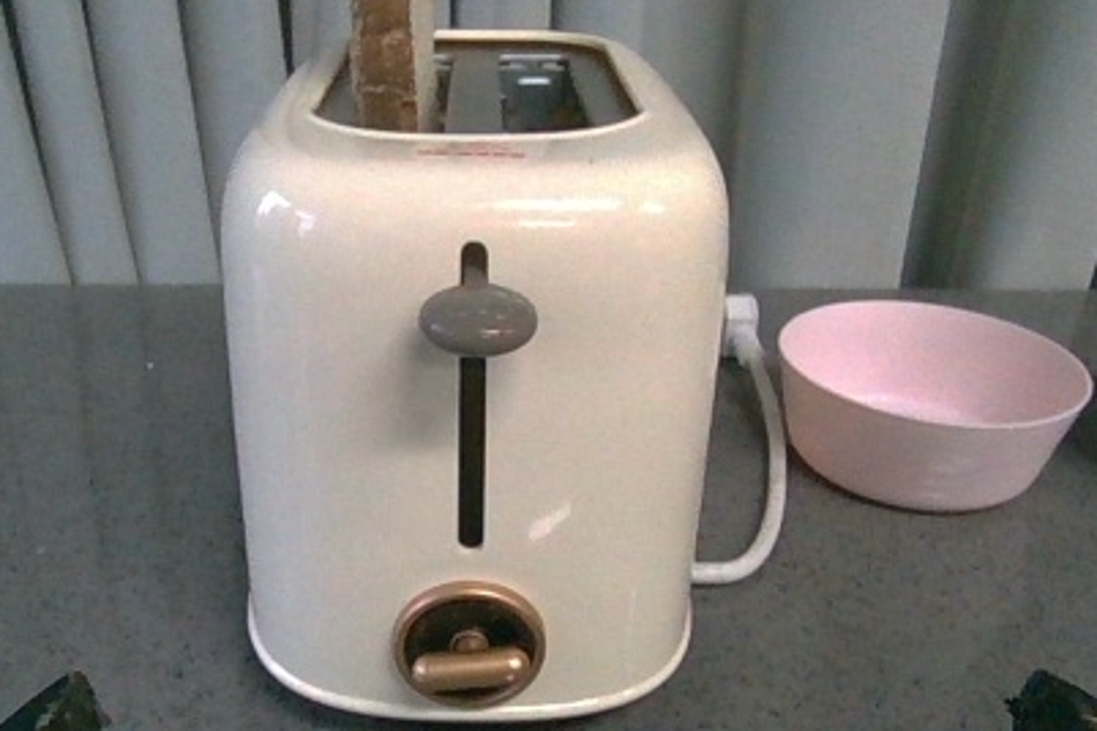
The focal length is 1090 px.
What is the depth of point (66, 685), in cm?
9.3
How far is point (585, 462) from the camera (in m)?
0.255
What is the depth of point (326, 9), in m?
0.540
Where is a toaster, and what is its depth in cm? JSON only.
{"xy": [476, 306], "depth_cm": 21.8}
